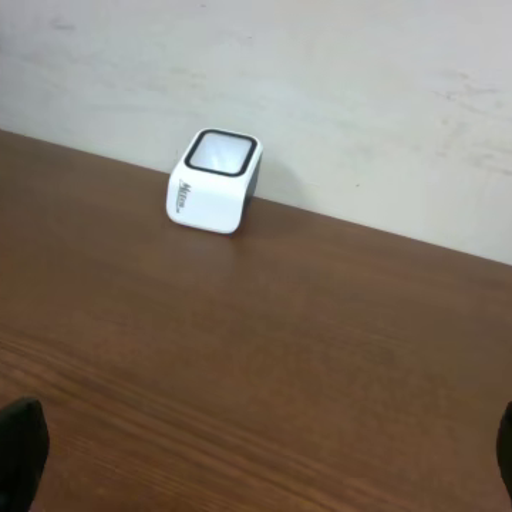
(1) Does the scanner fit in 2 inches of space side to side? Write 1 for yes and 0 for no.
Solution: 0
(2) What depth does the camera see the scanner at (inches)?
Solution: Roughly 20.7 inches
